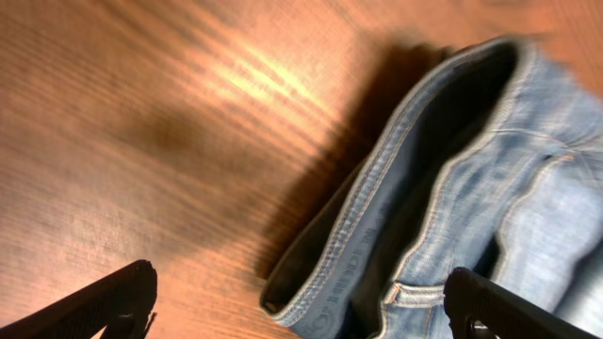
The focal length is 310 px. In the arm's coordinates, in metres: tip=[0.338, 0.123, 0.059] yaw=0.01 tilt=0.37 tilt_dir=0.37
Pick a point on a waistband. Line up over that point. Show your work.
Waistband: pixel (396, 197)
Going straight down, the gripper lands at: (254, 194)
Gap right in the picture ~ 0.064 m
Gap up in the picture ~ 0.002 m
Picture right, in the arm's axes = (cos(yaw), sin(yaw)) = (cos(0.01), sin(0.01)) = (1.000, 0.010)
Picture up, in the arm's axes = (-sin(yaw), cos(yaw)) = (-0.010, 1.000)
Move = gap right * picture right + gap up * picture up = 0.064 * (1.000, 0.010) + 0.002 * (-0.010, 1.000) = (0.064, 0.003) m
New position = tip + move = (0.338, 0.123) + (0.064, 0.003) = (0.402, 0.126) m
Length of the move = sqrt(0.064**2 + 0.003**2) = 0.064 m
Lined up before moving (within 0.02 m)? 0.064 >= 0.02, so no
